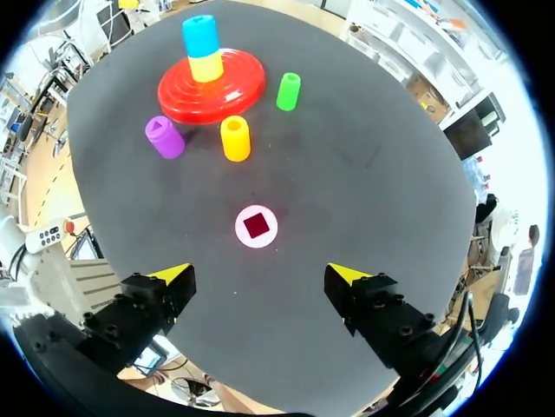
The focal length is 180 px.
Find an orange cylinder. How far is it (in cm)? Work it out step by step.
Location: (235, 138)
Edges: (221, 140), (250, 138)
Span in the image = √((250 - 221)² + (140 - 138)²) = 29 px
True span ≈ 2.9 cm
Depth = focal length × true span / span in the image = 180 × 2.9 / 29 = 18.0 cm
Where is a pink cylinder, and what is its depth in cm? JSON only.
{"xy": [257, 226], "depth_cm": 14.6}
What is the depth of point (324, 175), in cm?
22.0
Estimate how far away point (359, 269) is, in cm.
19.8
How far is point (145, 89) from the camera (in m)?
0.236
